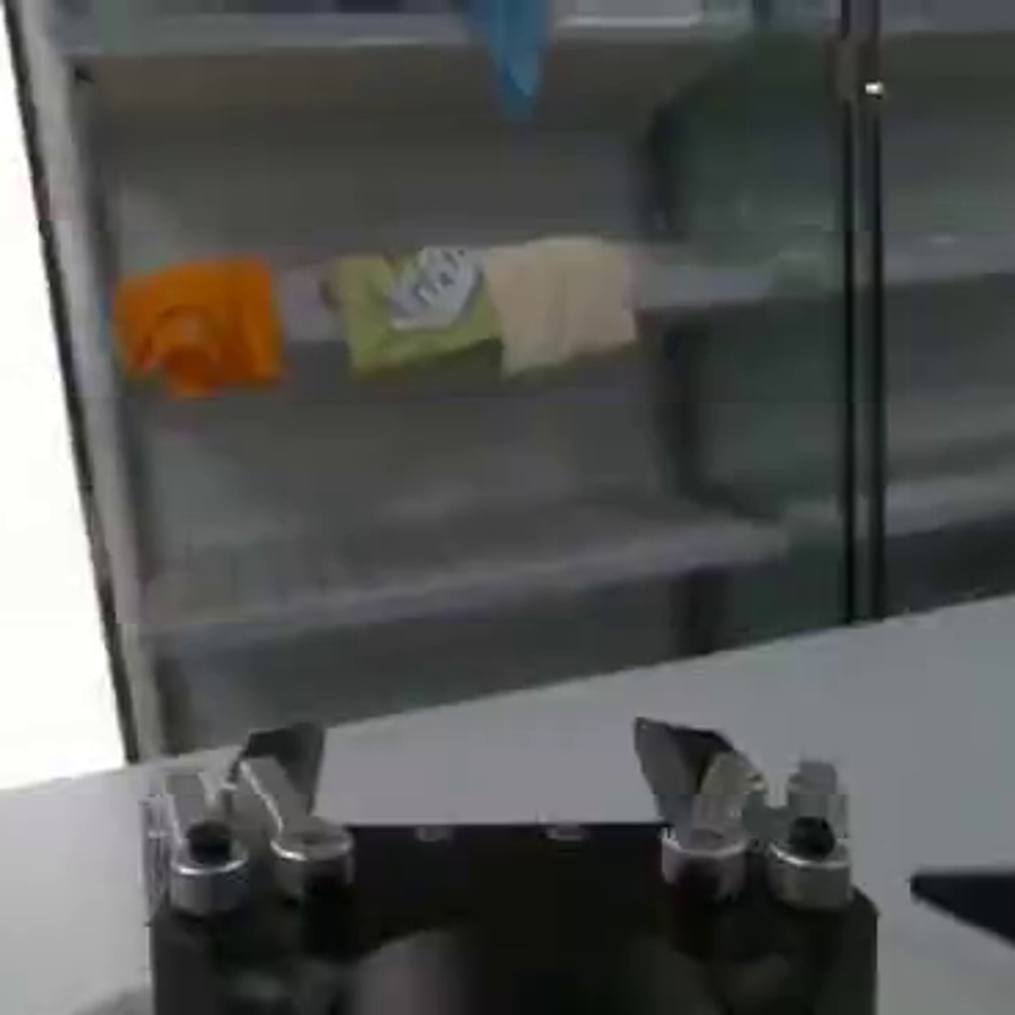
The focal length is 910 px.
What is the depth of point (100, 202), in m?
1.388
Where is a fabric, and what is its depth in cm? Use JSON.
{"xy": [194, 315], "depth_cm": 104.9}
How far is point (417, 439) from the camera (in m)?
1.527
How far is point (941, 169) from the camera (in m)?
1.677
